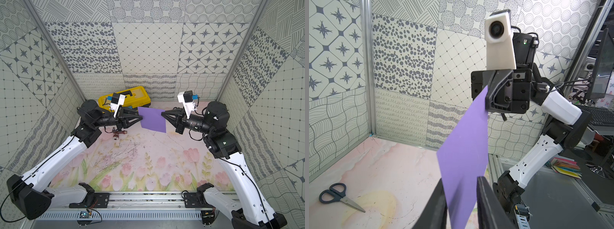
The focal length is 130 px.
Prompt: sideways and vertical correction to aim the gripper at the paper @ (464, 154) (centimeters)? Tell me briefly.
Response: 0.1 cm to the right and 1.4 cm up should do it.

